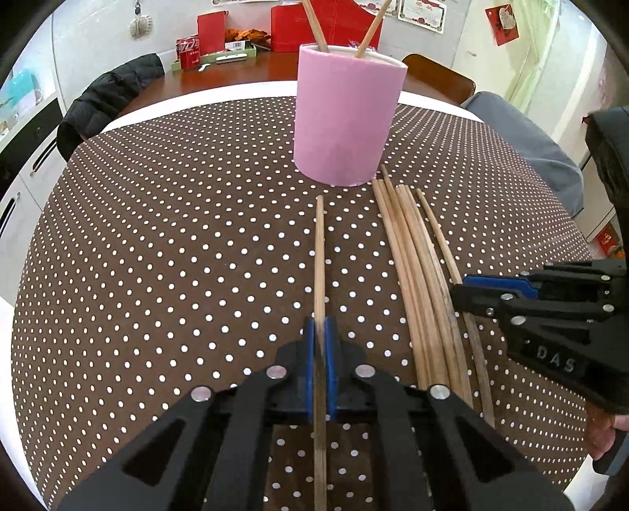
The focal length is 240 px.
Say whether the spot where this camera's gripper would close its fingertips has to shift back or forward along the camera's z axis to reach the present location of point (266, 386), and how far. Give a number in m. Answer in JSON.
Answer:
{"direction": "back", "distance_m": 0.061}

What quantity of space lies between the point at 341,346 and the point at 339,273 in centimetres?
6.0

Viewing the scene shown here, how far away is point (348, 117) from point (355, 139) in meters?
0.019

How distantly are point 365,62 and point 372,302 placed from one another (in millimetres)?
147

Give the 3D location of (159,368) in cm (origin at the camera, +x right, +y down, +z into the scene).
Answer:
(-8.6, 5.8, 10.3)

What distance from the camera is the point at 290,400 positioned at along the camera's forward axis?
0.225 feet

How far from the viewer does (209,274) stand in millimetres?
138

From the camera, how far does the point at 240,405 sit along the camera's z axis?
6.0cm

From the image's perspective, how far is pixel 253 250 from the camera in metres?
0.150

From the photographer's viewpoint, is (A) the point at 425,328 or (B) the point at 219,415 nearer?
(B) the point at 219,415

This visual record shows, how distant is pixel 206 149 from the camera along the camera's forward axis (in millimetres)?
207

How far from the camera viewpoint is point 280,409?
6.5 centimetres

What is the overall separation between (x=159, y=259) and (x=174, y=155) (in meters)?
0.131

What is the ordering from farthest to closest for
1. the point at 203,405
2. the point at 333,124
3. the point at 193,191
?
the point at 193,191 > the point at 333,124 > the point at 203,405

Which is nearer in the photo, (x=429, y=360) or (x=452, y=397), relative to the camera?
(x=452, y=397)

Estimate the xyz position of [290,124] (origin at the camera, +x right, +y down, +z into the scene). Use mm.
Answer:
(-30, -159, 245)

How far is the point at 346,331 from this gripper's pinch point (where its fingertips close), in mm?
17

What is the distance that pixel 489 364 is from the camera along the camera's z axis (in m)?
0.121

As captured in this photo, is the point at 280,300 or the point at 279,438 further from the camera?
the point at 280,300

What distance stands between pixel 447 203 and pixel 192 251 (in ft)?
0.713

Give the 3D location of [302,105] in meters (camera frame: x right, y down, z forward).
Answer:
(-0.010, -0.114, 0.150)

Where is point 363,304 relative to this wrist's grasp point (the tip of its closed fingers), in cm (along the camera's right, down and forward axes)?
(2.8, -1.0, 0.8)

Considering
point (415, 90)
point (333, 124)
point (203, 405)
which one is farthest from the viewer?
point (415, 90)

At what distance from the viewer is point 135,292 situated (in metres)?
0.123

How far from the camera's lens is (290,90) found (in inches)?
12.33

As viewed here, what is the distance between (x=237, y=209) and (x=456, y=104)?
636 millimetres

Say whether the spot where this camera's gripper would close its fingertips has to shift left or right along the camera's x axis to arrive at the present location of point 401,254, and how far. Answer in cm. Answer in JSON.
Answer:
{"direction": "right", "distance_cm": 5.7}
